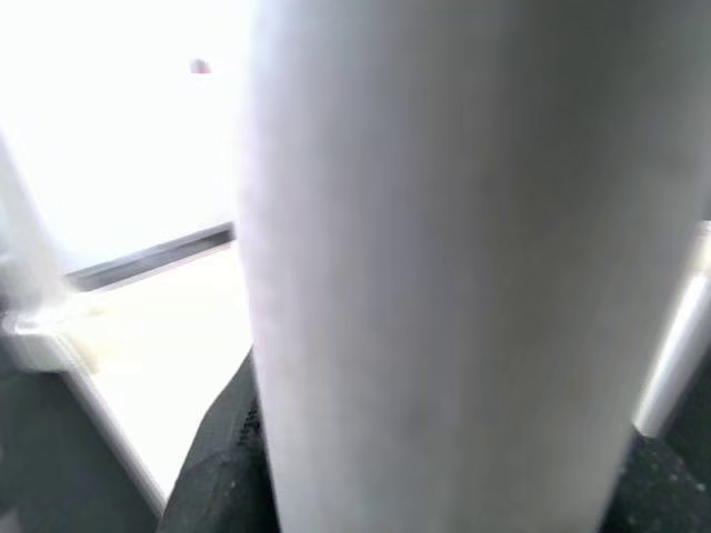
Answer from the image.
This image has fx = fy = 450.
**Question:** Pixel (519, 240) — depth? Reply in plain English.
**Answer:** The depth of pixel (519, 240) is 4.6 centimetres.

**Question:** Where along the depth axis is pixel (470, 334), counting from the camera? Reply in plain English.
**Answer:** From where the picture was taken, pixel (470, 334) is about 5.0 centimetres away.

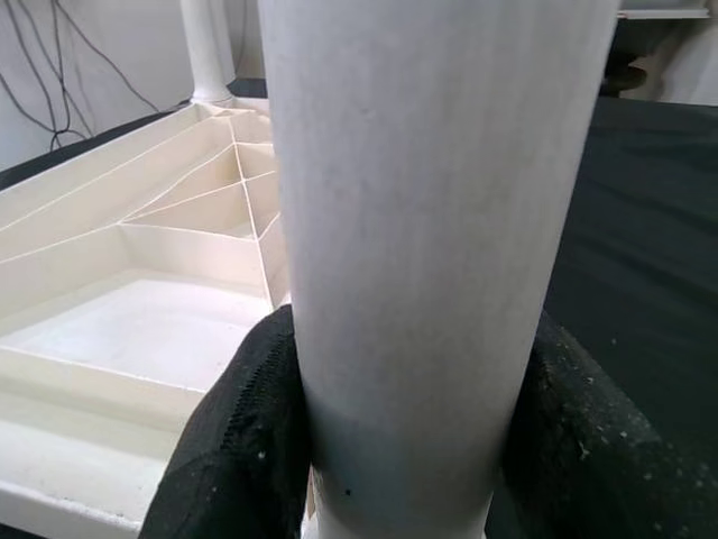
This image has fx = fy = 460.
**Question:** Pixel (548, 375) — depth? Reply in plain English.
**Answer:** The depth of pixel (548, 375) is 6.5 centimetres.

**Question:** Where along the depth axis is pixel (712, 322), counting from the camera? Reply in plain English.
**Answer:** From where the picture was taken, pixel (712, 322) is about 25.2 centimetres away.

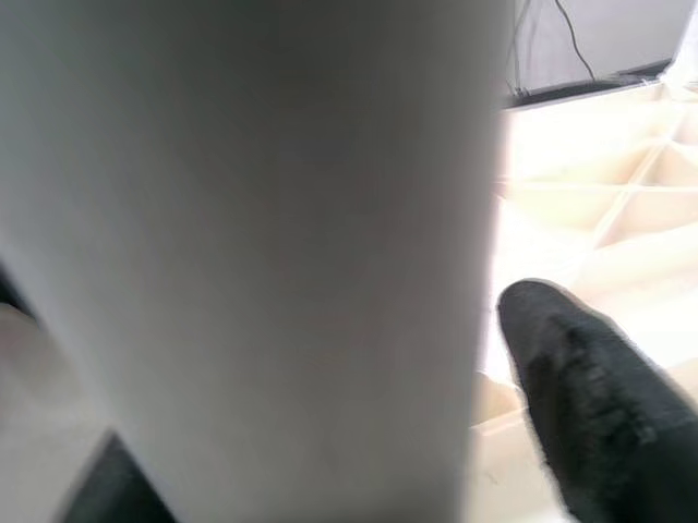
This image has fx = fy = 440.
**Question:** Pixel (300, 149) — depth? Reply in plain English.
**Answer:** The depth of pixel (300, 149) is 4.3 centimetres.

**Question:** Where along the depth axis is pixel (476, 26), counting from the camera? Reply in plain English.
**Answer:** From where the picture was taken, pixel (476, 26) is about 4.3 centimetres away.

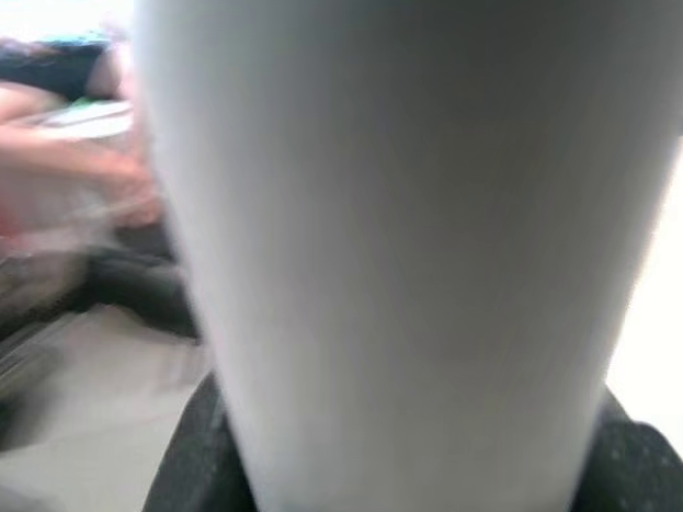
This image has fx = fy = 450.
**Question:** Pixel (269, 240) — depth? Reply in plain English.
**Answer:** The depth of pixel (269, 240) is 4.9 centimetres.

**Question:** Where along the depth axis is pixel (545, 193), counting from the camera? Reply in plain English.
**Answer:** From where the picture was taken, pixel (545, 193) is about 4.3 centimetres away.

